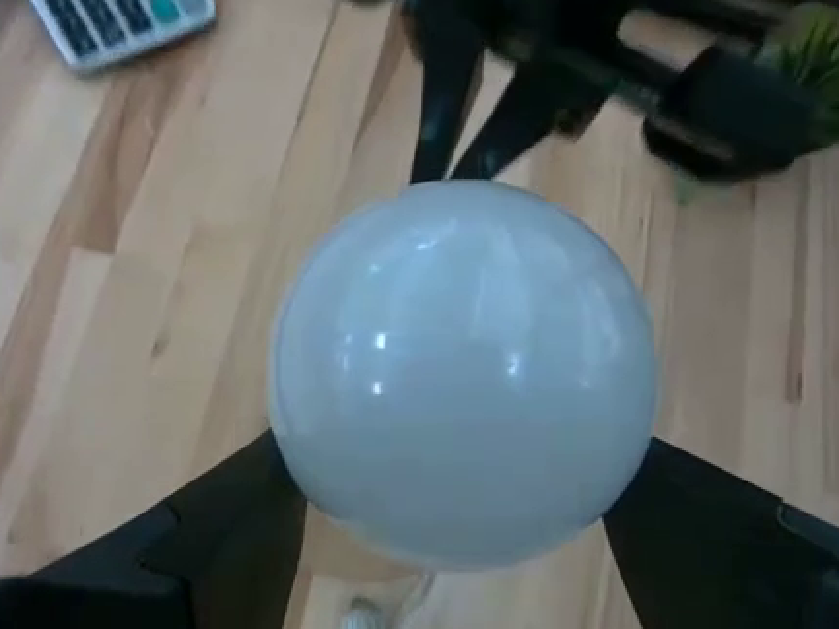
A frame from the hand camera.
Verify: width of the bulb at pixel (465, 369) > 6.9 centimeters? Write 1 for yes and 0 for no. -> 0
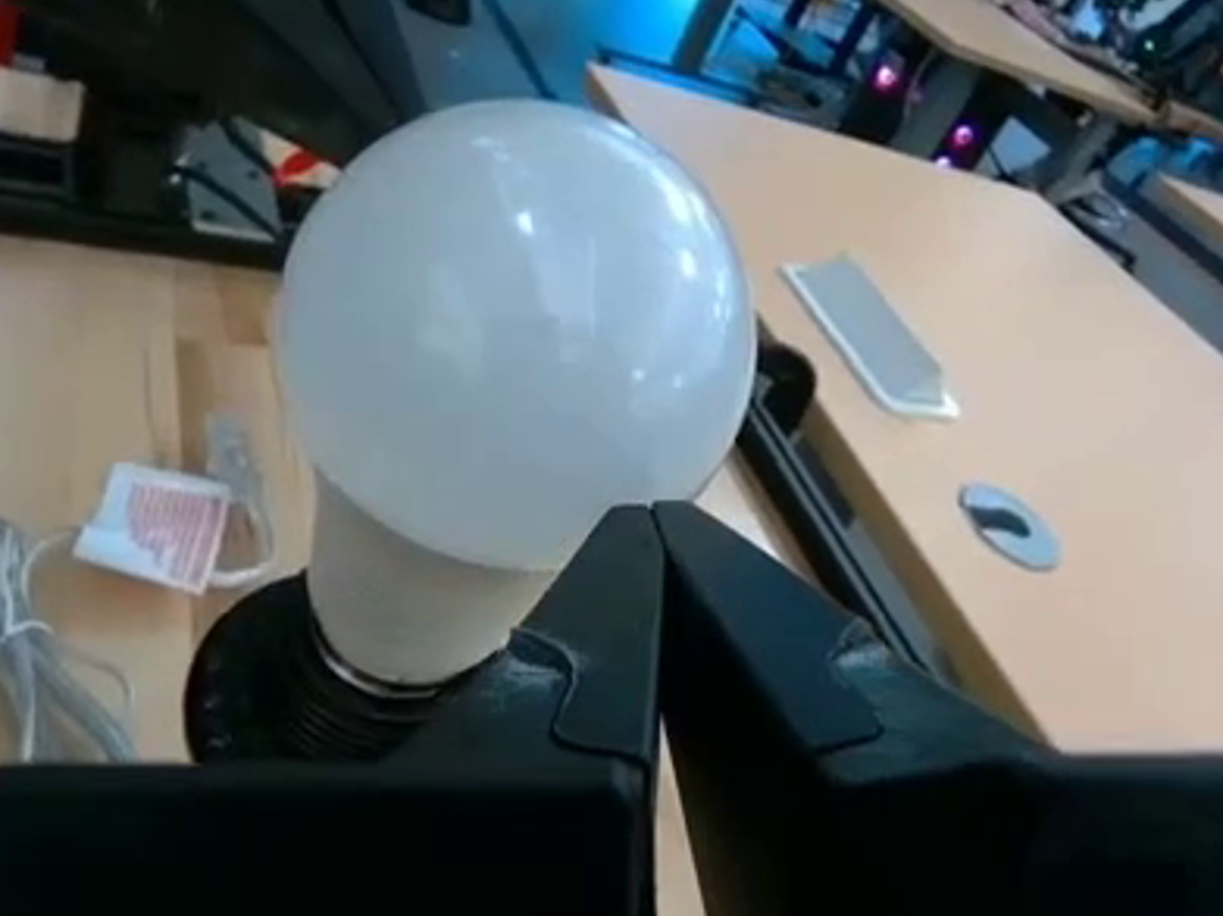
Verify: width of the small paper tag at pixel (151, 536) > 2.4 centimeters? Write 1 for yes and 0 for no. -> 1
